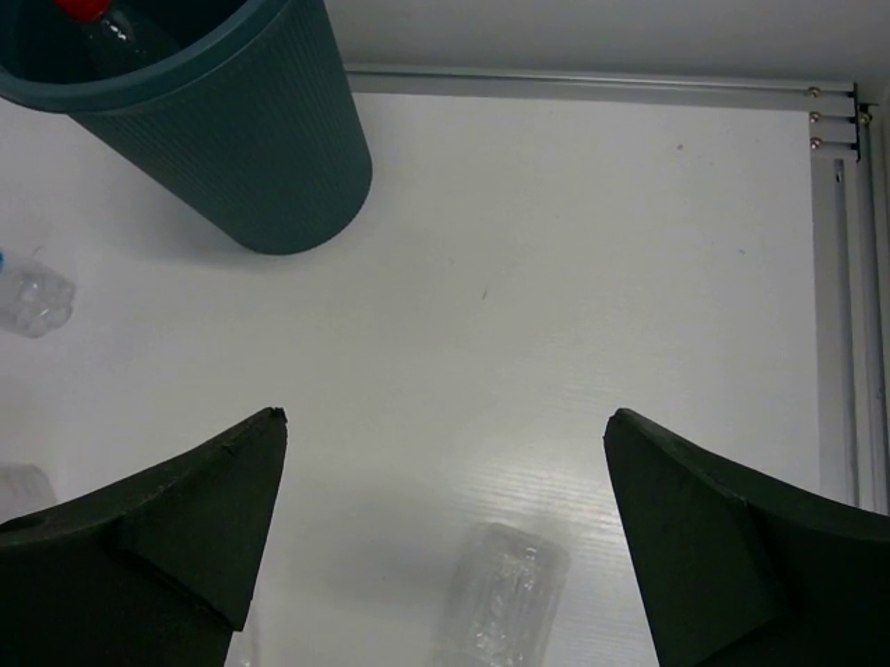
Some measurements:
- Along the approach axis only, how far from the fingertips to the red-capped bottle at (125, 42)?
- 30.1 cm
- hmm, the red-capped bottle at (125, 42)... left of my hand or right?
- left
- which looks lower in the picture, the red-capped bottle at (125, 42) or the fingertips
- the fingertips
